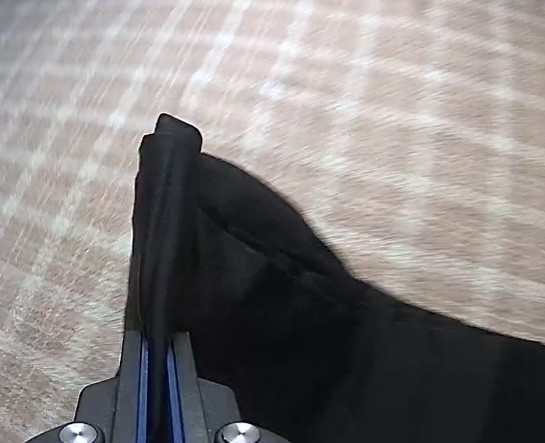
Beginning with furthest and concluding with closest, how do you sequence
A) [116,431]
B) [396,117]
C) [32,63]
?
[32,63]
[396,117]
[116,431]

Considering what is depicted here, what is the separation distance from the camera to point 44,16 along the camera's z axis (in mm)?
351

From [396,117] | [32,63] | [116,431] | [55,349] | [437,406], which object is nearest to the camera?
[116,431]

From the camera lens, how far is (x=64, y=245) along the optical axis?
245 millimetres

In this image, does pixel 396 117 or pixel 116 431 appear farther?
pixel 396 117

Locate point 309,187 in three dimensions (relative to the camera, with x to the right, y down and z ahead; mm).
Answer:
(19, -17, 241)

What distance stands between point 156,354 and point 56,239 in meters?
0.17

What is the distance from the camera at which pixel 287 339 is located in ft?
0.62

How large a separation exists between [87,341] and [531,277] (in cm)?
22.8

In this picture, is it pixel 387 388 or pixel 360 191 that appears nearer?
pixel 387 388

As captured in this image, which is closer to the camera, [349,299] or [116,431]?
[116,431]

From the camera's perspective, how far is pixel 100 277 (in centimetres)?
23.4

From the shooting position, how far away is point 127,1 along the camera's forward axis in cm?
33.3

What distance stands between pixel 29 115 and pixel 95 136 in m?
0.07

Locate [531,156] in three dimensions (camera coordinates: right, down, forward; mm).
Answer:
(149, -34, 230)

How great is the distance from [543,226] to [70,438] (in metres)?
0.23

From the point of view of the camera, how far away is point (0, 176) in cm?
27.7

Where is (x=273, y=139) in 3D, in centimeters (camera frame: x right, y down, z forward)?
(0.1, -4.5, 25.6)

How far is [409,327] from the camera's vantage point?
0.20 metres

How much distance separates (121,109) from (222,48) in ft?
0.26

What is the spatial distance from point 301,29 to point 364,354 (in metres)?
0.20

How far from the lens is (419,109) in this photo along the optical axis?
25.1 cm

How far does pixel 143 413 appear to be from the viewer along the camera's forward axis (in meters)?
0.08
